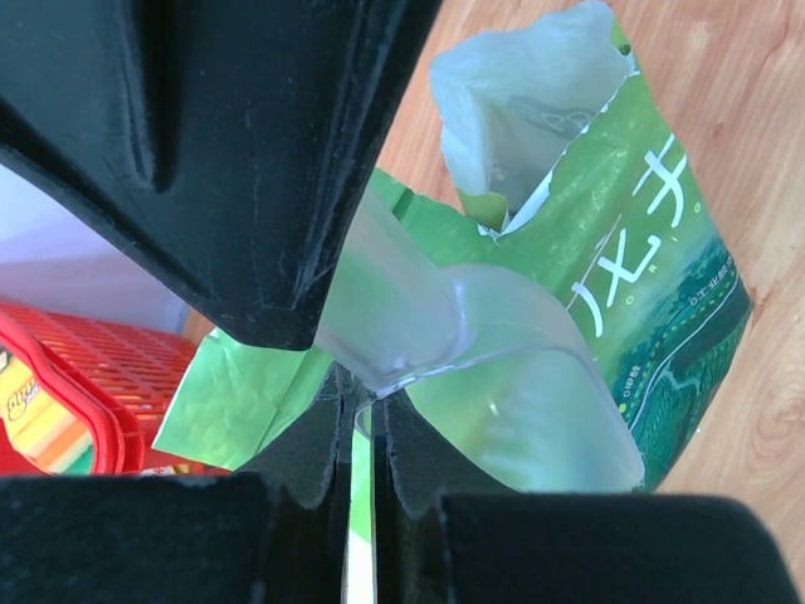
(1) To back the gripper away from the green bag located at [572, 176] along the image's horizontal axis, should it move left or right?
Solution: left
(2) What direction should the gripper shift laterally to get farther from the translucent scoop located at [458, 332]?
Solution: left
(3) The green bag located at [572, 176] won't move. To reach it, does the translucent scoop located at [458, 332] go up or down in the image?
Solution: up
